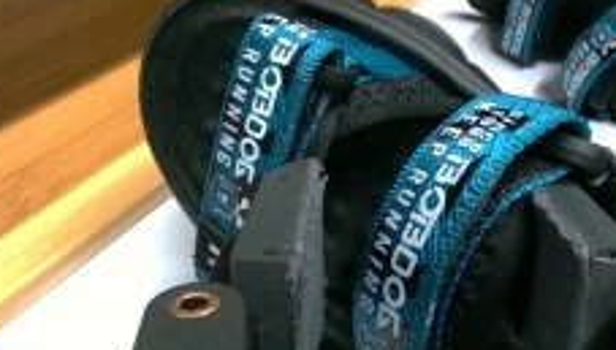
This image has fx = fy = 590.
- the spot at (156, 250) observed depth: 8 inches
- d(the spot at (383, 345), the spot at (156, 250)): 5 inches
- depth reading for the spot at (533, 185): 4 inches
- camera depth of the spot at (582, 283): 3 inches
